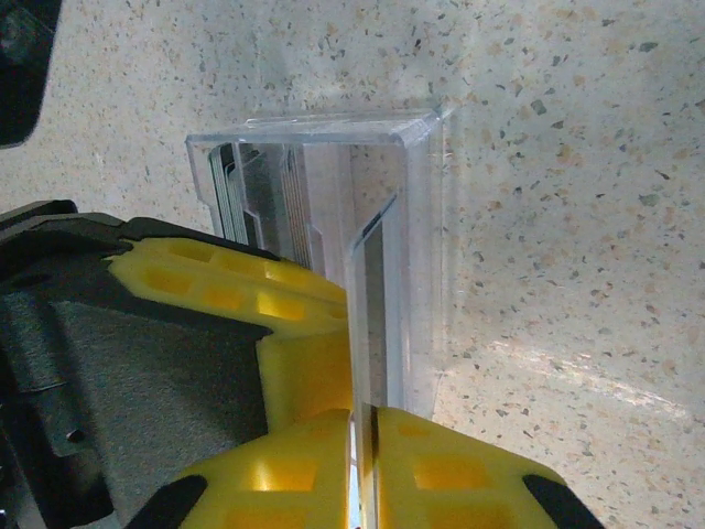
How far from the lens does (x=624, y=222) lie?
124 mm

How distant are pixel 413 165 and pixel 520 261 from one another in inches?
1.91

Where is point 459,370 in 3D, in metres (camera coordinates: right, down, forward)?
(0.043, 0.042, 0.176)

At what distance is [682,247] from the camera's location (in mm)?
118

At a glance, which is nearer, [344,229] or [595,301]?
[595,301]

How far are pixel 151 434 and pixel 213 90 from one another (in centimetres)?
17.1

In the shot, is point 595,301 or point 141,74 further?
point 141,74

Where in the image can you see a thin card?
[369, 320]

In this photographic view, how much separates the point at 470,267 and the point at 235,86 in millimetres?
132

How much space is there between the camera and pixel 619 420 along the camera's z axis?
0.144m

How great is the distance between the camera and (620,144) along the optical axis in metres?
0.118

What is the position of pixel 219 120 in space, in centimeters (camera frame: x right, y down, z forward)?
(-6.5, -7.2, 20.8)

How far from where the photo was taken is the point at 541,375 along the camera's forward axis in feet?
0.510

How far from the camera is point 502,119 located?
134 millimetres

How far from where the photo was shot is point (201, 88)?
20.7 centimetres

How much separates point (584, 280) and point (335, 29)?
123 millimetres

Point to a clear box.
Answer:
(425,220)

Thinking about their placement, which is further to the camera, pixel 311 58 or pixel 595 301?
pixel 311 58

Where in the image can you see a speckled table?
(573, 165)

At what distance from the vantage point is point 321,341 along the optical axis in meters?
0.085
